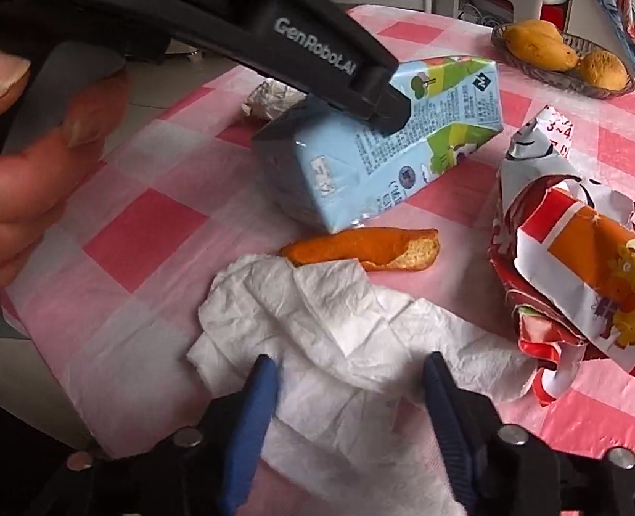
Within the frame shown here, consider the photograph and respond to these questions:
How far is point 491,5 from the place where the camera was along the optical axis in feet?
2.813

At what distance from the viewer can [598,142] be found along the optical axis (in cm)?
20.0

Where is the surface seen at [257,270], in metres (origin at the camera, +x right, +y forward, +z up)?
(-0.024, 0.147, -0.005)

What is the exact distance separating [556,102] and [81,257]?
0.339m

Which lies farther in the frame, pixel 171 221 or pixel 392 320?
pixel 171 221

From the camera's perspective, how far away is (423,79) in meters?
0.144

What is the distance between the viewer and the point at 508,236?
136 millimetres

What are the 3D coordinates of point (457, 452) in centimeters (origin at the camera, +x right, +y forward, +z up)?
(3.1, 7.3, -4.4)

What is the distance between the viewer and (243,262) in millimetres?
160

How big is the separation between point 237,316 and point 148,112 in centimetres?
140.9

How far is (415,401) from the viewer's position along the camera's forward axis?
114 millimetres

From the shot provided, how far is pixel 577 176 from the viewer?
11.7cm

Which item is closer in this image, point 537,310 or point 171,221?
point 537,310

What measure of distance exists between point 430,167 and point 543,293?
3.04 inches

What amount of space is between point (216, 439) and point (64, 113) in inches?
3.50

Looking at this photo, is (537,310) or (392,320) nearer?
(537,310)

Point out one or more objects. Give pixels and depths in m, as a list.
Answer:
- orange peel strip (369, 249): 0.143 m
- torn red-orange snack wrapper (597, 266): 0.106 m
- crumpled white tissue (344, 346): 0.120 m

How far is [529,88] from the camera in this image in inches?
9.80
